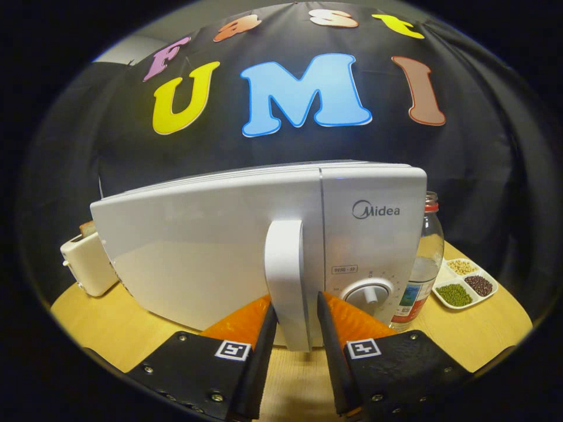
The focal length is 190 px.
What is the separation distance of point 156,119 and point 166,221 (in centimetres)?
66.7

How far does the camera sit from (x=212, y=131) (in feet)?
1.661

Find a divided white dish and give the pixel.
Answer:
(464, 283)

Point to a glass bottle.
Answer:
(428, 258)

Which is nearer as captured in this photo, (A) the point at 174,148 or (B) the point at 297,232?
(B) the point at 297,232

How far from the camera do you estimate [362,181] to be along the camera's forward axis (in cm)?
10.0

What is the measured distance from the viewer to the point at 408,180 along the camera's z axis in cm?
9.4

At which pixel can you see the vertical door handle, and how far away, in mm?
(285, 264), 100 mm

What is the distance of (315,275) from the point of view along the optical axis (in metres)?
0.126

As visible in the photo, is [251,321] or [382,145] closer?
[251,321]

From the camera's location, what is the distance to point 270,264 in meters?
0.102

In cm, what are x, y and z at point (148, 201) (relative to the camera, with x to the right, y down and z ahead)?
(-11.0, -1.0, 13.1)

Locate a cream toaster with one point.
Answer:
(88, 261)

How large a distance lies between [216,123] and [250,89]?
0.152 meters

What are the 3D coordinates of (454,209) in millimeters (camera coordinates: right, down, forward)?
(509, -13, 397)

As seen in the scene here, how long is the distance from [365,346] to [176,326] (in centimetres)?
29.8

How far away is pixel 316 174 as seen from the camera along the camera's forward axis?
0.344ft

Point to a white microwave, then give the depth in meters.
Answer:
(194,252), 0.137 meters

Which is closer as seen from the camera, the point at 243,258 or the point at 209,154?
the point at 243,258

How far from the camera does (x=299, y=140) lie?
46.6cm

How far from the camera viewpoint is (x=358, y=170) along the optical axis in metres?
0.100

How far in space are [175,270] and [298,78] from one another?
22.01 inches
